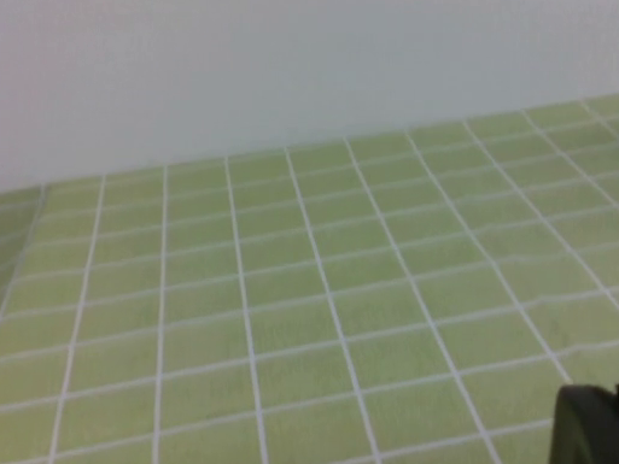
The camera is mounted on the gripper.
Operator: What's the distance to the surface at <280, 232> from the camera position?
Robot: It's 52.0 cm away.
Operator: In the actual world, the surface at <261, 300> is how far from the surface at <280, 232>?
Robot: 8.2 cm
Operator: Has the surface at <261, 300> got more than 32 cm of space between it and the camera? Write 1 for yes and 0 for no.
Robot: 1
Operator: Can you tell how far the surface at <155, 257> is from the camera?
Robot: Somewhere near 50.6 cm.
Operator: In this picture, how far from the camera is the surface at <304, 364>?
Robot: Around 39.7 cm.
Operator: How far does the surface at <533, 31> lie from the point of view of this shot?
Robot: 61.2 cm.
